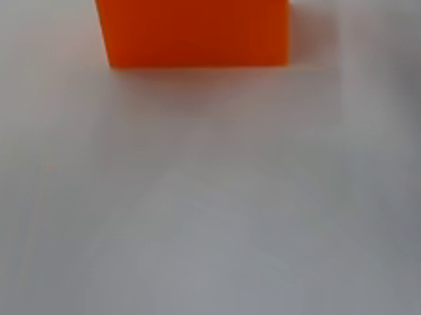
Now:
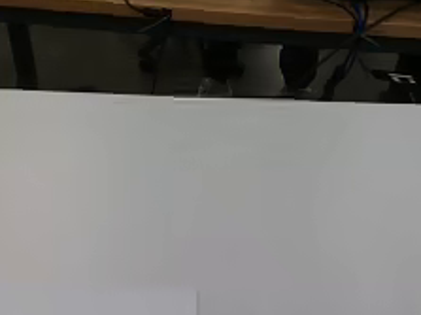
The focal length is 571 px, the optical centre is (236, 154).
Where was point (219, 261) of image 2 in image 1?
out of view
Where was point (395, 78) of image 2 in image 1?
out of view
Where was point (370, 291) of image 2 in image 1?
out of view
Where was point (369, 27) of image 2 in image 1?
out of view
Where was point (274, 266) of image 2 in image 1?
out of view
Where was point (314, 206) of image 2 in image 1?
out of view
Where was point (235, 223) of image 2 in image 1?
out of view
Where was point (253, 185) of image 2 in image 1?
out of view
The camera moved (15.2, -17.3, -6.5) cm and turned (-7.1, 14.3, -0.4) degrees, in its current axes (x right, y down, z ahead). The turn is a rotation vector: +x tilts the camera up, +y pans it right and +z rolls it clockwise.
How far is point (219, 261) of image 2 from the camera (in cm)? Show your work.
Match in image 1: out of view, so can't triangulate
Estimated depth ≈ 52.9 cm
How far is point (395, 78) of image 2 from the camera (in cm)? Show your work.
Match in image 1: out of view, so can't triangulate
Estimated depth ≈ 117.2 cm
